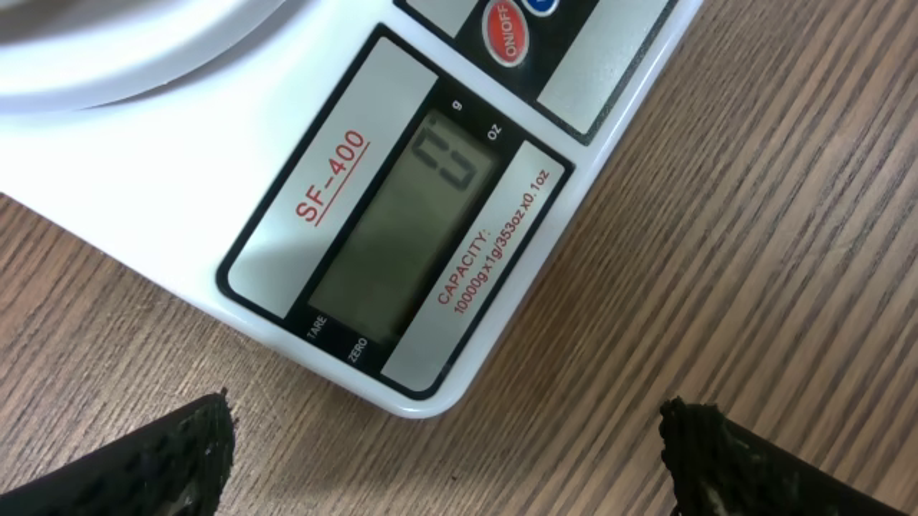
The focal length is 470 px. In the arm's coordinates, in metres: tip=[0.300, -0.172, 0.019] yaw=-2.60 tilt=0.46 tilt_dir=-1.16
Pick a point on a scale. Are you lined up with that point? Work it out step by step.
Scale: at (339, 187)
Where the gripper would land: (452, 400)
Offset right in the picture ≈ -0.026 m
Offset up in the picture ≈ 0.050 m
Picture right, in the arm's axes = (cos(yaw), sin(yaw)) = (cos(-2.60), sin(-2.60)) = (-0.857, -0.516)
Picture up, in the arm's axes = (-sin(yaw), cos(yaw)) = (0.516, -0.857)
Move = offset right · picture right + offset up · picture up = -0.026 · (-0.857, -0.516) + 0.050 · (0.516, -0.857) = (0.048, -0.029) m
New position = tip + move = (0.300, -0.172) + (0.048, -0.029) = (0.348, -0.201) m
Distance to move = √(0.048² + (-0.029)²) = 0.056 m
Lined up (within 0.02 m)? 0.056 ≥ 0.02, so no
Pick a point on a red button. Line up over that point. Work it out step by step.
Red button: at (505, 29)
Where the gripper would land: (452, 400)
Offset right in the picture ≈ 0.010 m
Offset up in the picture ≈ 0.087 m
Picture right, in the arm's axes = (cos(yaw), sin(yaw)) = (cos(-2.60), sin(-2.60)) = (-0.857, -0.516)
Picture up, in the arm's axes = (-sin(yaw), cos(yaw)) = (0.516, -0.857)
Move = offset right · picture right + offset up · picture up = 0.010 · (-0.857, -0.516) + 0.087 · (0.516, -0.857) = (0.036, -0.080) m
New position = tip + move = (0.300, -0.172) + (0.036, -0.080) = (0.336, -0.252) m
Distance to move = √(0.036² + (-0.080)²) = 0.088 m
Lined up to begin with (within 0.02 m)? 0.088 ≥ 0.02, so no
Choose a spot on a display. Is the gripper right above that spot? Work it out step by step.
Display: at (370, 288)
Where the gripper would land: (452, 400)
Offset right in the picture ≈ -0.019 m
Offset up in the picture ≈ 0.027 m
Picture right, in the arm's axes = (cos(yaw), sin(yaw)) = (cos(-2.60), sin(-2.60)) = (-0.857, -0.516)
Picture up, in the arm's axes = (-sin(yaw), cos(yaw)) = (0.516, -0.857)
Move = offset right · picture right + offset up · picture up = -0.019 · (-0.857, -0.516) + 0.027 · (0.516, -0.857) = (0.030, -0.013) m
New position = tip + move = (0.300, -0.172) + (0.030, -0.013) = (0.330, -0.185) m
Distance to move = √(0.030² + (-0.013)²) = 0.033 m
Lined up (within 0.02 m)? 0.033 ≥ 0.02, so no
